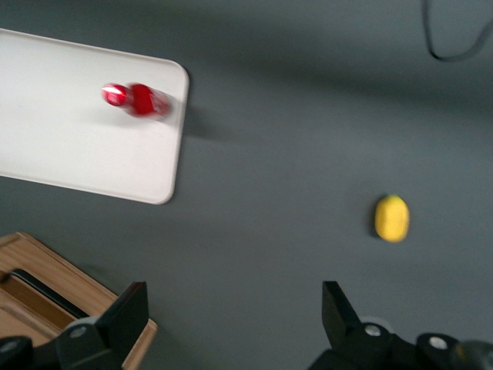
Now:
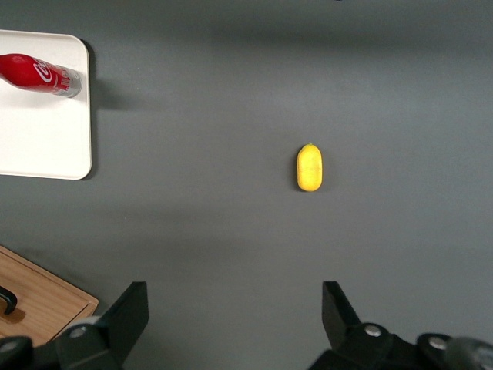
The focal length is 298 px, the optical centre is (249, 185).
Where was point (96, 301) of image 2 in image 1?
[155, 325]
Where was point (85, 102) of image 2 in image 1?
[176, 127]
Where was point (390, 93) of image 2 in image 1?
[477, 153]
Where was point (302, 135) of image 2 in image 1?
[386, 185]
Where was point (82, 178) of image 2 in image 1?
[162, 203]
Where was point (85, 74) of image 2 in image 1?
[179, 100]
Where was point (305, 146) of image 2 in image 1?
[390, 197]
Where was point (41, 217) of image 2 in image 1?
[111, 236]
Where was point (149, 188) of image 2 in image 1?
[226, 219]
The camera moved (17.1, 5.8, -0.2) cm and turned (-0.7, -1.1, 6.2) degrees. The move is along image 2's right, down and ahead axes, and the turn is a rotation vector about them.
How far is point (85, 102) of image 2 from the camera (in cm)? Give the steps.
In image 1: (176, 127)
Lens distortion: small
With the camera's turn undone = (176, 127) rotated by (0.7, 1.1, -6.2) degrees = (176, 131)
Shift in x = 176 - 85 = 91 px
Pixels from centre = 176 - 249 = -73 px
Depth = (focal length * move right - pixels from centre * move ahead) / shift = (298 * 17.1 - (-73) * (-0.2)) / 91 = (5095.8 - 14.6) / 91 = 5081.2 / 91 = 55.8 cm
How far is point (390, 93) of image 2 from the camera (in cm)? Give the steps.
In image 1: (477, 153)
Lens distortion: small
With the camera's turn undone = (477, 153) rotated by (0.7, 1.1, -6.2) degrees = (482, 124)
Shift in x = 482 - 390 = 92 px
Pixels from centre = 482 - 249 = 233 px
Depth = (focal length * move right - pixels from centre * move ahead) / shift = (298 * 17.1 - 233 * (-0.2)) / 92 = (5095.8 - (-46.6)) / 92 = 5142.4 / 92 = 55.9 cm
